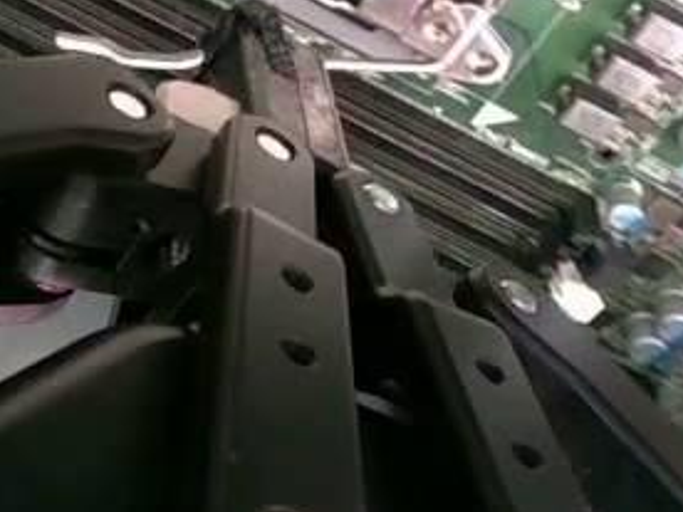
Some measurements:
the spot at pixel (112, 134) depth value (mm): 103
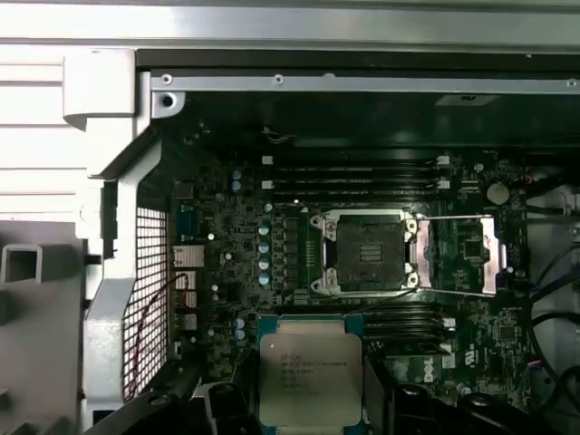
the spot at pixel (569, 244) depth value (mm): 333
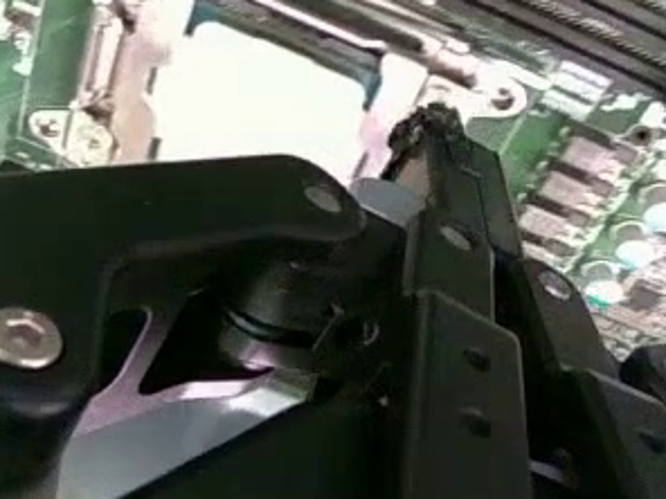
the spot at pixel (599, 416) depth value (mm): 92
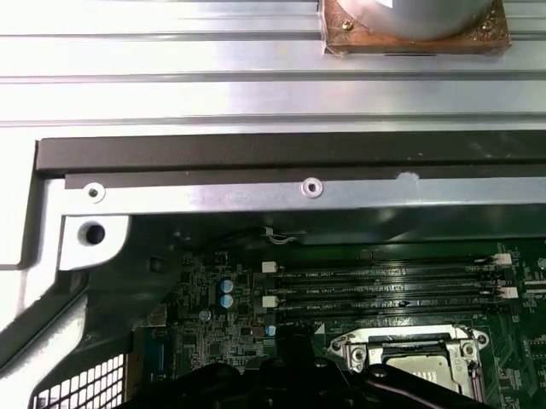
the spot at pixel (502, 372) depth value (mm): 212
